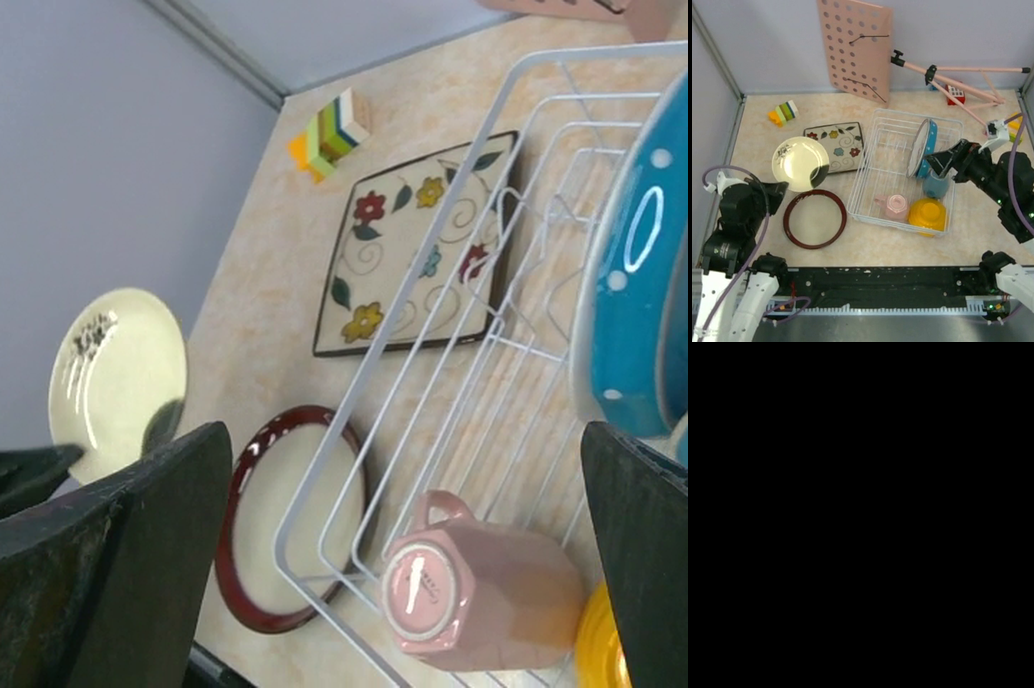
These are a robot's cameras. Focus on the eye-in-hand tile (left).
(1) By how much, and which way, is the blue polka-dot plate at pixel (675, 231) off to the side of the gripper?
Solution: right by 10.1 centimetres
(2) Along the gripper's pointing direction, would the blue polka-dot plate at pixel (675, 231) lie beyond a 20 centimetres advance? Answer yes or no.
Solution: no
